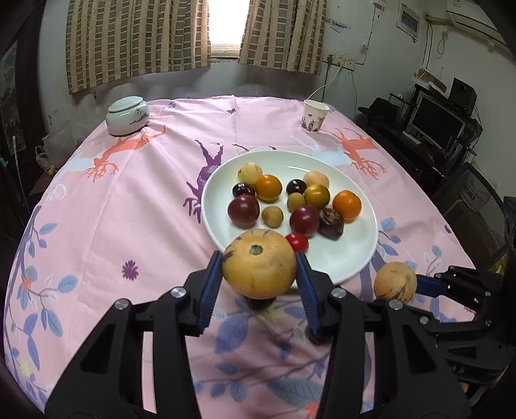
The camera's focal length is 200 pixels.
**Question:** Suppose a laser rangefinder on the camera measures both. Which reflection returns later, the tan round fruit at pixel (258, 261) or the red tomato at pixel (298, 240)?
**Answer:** the red tomato

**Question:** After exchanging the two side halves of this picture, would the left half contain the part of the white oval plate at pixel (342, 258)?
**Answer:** yes

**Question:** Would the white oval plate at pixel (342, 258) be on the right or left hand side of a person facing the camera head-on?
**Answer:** left

